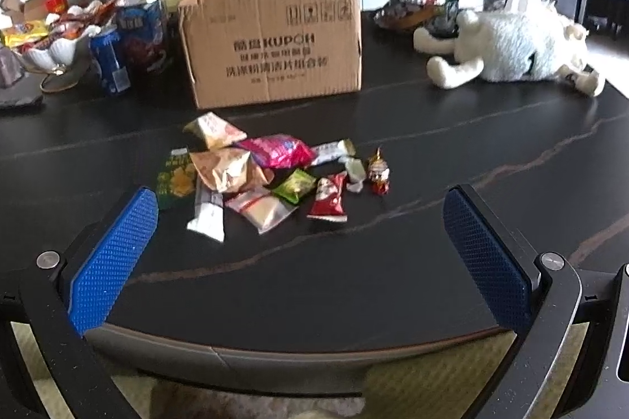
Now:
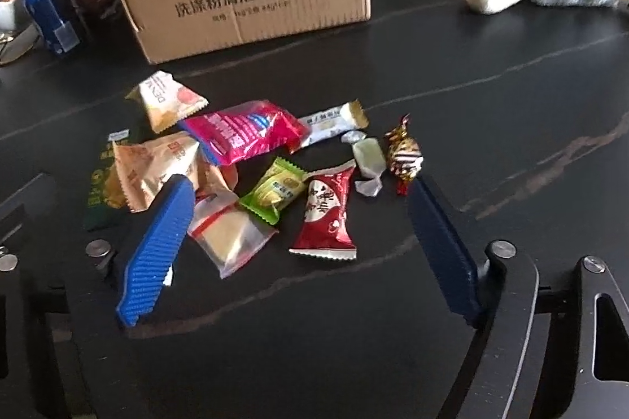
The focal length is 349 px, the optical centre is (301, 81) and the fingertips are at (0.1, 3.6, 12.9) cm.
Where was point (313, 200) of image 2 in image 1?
[320, 188]
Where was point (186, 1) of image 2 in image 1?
[234, 66]
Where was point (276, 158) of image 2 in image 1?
[296, 169]
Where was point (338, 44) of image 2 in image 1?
[336, 106]
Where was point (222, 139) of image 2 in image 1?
[264, 152]
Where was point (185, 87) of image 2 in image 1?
[230, 124]
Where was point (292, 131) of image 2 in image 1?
[307, 154]
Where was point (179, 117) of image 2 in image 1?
[227, 142]
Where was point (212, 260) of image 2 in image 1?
[254, 225]
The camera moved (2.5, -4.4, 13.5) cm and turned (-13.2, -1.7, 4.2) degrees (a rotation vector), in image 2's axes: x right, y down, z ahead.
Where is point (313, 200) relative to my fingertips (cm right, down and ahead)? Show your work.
Same point in image 1: (320, 188)
Lens distortion: small
Corrected for the turn = (320, 188) rotated by (13.2, 1.7, -4.2) degrees = (334, 103)
Shift in y = 103 - 200 = -97 px
Pixels from centre = 103 - 81 = 22 px
Depth = (focal length * move down - pixels from centre * move ahead) / shift = (349 * (-4.4) - 22 * 13.5) / (-97) = (-1535.6 - 297) / (-97) = -1832.6 / (-97) = 18.9 cm
Right of the camera ~ 0.7 cm
Down from the camera ~ 6.7 cm
Offset = (right, down, depth) - fingertips = (0.7, 6.7, 18.9) - (0.1, 3.6, 12.9) = (0.6, 3.1, 6.0) cm
If I closed now, would that point be between the fingertips? no
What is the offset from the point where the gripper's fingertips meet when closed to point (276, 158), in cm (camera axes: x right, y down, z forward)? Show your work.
Same point in image 1: (296, 169)
Lens distortion: small
Corrected for the turn = (296, 169) rotated by (13.2, 1.7, -4.2) degrees = (310, 87)
Shift in y = 87 - 158 = -71 px
Pixels from centre = 87 - 81 = 6 px
Depth = (focal length * move down - pixels from centre * move ahead) / shift = (349 * (-4.4) - 6 * 13.5) / (-71) = (-1535.6 - 81) / (-71) = -1616.6 / (-71) = 22.8 cm
Right of the camera = (x - centre x) * depth / focal length = (276 - 301) * 22.8 / 349 = -1.6 cm
Down from the camera = (y - centre y) * depth / focal length = (158 - 81) * 22.8 / 349 = 5.0 cm
Offset = (right, down, depth) - fingertips = (-1.6, 5.0, 22.8) - (0.1, 3.6, 12.9) = (-1.7, 1.4, 9.9) cm
If I closed now, would that point be between the fingertips? no
